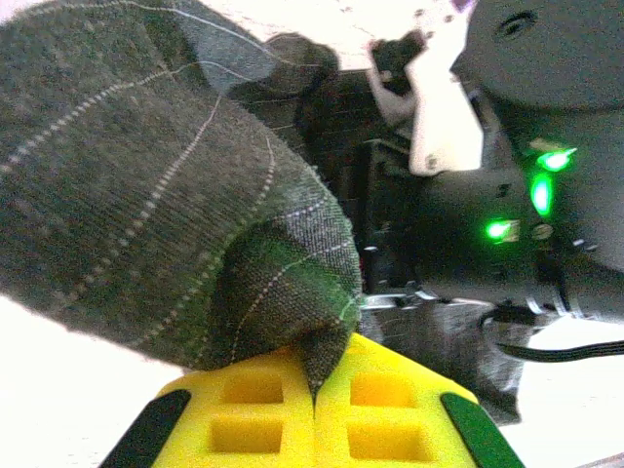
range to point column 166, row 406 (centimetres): 6
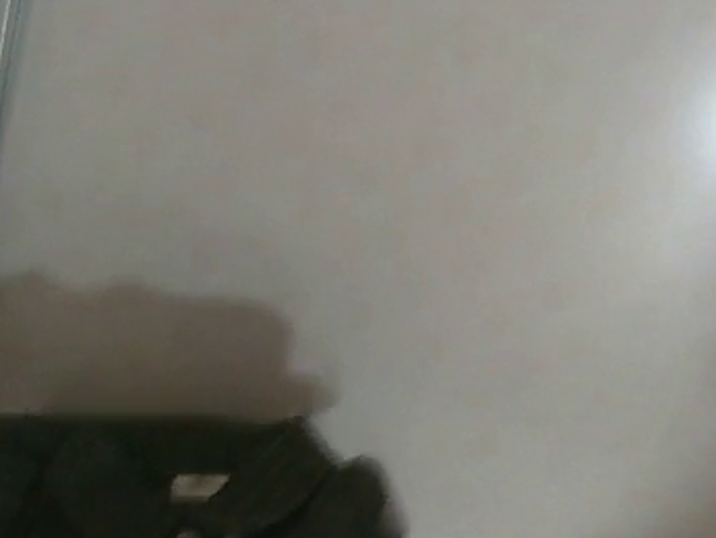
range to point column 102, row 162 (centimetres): 58
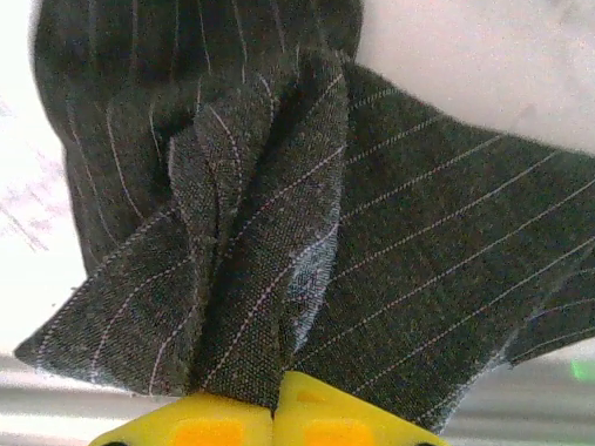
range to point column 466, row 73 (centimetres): 15
